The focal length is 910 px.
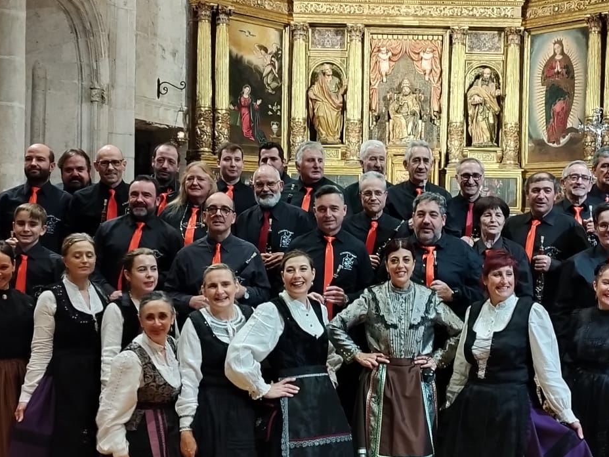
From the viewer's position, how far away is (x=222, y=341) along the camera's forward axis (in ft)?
13.6

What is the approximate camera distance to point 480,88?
13.3 meters

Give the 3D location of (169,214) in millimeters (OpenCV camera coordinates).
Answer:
(-836, -87, 5826)

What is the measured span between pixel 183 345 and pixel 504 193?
935 cm

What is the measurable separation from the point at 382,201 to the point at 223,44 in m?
7.64

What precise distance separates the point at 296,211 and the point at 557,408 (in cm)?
231

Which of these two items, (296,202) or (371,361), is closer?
(371,361)

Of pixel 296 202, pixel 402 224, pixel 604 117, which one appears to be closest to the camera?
pixel 402 224

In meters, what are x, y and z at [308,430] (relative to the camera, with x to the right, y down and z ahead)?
(0.02, 0.92, 4.17)

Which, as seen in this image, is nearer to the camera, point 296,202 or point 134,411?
point 134,411

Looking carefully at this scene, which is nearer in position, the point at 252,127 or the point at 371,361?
the point at 371,361

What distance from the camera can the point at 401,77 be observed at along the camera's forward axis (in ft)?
44.1

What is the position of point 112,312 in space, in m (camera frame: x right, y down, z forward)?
(-0.87, 0.39, 4.25)

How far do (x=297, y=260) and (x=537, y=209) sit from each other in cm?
187

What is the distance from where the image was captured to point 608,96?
1238 centimetres

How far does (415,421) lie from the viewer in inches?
170

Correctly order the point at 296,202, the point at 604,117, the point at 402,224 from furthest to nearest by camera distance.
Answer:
the point at 604,117
the point at 296,202
the point at 402,224

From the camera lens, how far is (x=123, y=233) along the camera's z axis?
18.0ft

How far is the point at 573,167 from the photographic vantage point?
5.66m

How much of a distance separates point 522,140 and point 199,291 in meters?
9.04

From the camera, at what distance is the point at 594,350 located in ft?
14.3

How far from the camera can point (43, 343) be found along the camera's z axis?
4.36 metres

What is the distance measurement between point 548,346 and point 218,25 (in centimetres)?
936
